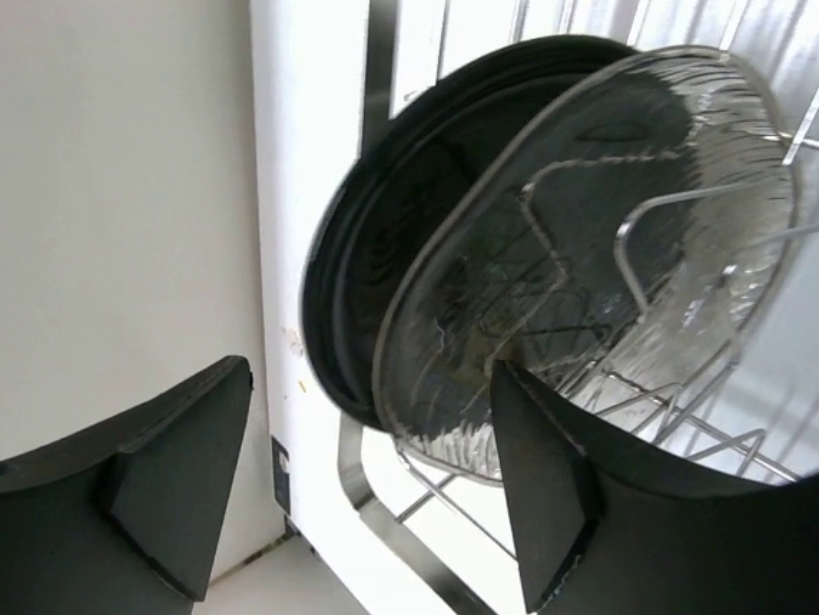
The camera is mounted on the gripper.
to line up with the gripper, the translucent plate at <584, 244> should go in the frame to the left.
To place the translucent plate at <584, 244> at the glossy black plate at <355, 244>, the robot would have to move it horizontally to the left in the image.
